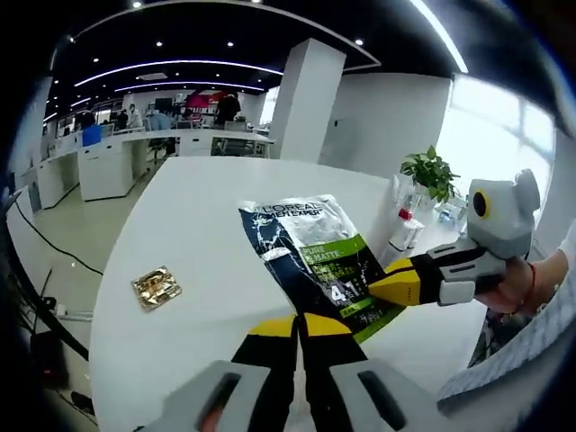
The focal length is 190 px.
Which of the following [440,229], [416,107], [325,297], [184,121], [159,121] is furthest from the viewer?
[184,121]

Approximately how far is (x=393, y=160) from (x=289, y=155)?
1540mm

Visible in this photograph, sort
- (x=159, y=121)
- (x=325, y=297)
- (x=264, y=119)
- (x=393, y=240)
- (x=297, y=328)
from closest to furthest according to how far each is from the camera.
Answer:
(x=297, y=328), (x=325, y=297), (x=393, y=240), (x=159, y=121), (x=264, y=119)

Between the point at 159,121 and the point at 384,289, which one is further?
the point at 159,121

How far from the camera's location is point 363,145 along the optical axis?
2.794 m

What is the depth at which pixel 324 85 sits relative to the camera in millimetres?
2241

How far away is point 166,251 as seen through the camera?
0.251 metres

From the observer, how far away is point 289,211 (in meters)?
0.165

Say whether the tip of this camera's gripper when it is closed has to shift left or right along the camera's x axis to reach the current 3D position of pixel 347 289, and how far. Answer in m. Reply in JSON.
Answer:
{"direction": "right", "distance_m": 0.044}

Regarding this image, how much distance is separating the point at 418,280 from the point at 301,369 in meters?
0.143

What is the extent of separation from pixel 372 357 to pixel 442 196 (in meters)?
1.082

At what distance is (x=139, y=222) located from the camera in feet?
0.935

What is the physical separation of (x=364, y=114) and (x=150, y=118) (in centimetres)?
370.7

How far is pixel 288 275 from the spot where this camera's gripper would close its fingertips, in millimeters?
18

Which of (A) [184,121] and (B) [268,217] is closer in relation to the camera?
(B) [268,217]

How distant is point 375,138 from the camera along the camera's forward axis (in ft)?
8.434

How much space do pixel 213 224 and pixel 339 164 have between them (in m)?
3.295

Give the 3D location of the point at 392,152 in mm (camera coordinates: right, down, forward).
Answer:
(1396, -1088, 2349)

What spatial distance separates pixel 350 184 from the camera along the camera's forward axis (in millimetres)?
909

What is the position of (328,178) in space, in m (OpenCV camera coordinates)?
(0.157, -0.238, 0.892)

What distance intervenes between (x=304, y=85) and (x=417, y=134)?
5.623ft

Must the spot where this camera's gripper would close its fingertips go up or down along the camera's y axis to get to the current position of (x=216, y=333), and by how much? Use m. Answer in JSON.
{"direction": "down", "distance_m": 0.064}

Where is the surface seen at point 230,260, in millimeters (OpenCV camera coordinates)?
(-101, 51, 278)

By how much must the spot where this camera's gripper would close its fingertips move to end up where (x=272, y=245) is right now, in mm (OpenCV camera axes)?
(-16, -37, 18)

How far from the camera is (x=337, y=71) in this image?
2163 millimetres

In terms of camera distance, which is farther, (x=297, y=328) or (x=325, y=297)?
(x=325, y=297)

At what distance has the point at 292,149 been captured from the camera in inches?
104.51
